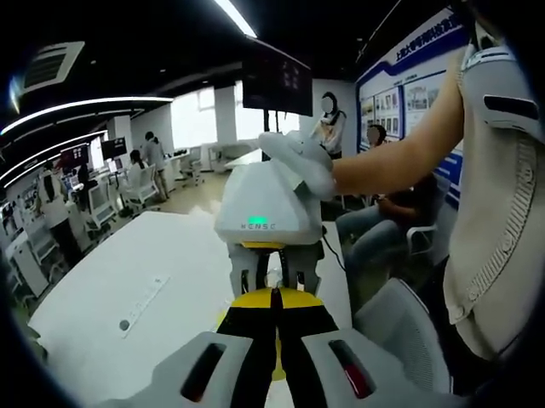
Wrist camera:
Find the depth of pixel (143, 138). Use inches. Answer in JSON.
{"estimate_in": 195.4}

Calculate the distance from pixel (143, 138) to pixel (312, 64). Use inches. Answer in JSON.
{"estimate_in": 237.3}

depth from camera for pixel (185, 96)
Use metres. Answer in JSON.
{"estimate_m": 4.365}

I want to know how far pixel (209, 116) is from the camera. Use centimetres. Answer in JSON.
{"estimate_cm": 455.8}

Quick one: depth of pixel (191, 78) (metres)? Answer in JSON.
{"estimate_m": 3.416}

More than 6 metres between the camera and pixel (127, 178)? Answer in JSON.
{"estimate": false}

